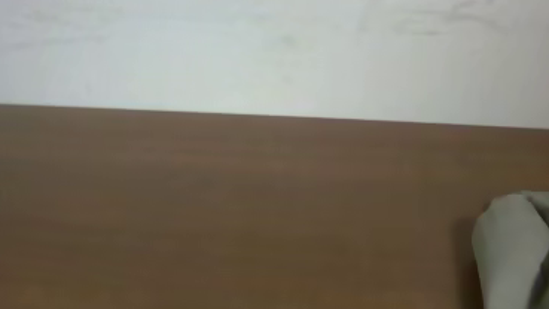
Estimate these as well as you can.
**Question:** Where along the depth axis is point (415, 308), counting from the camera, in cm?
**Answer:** 32.8 cm

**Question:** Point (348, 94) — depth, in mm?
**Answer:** 614 mm

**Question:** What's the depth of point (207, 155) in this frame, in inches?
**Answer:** 21.4 in

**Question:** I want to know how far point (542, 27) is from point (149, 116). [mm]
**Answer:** 494 mm

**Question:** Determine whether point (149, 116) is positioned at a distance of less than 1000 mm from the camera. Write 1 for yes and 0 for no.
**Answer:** 1

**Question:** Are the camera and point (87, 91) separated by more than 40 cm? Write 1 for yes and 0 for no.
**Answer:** 1

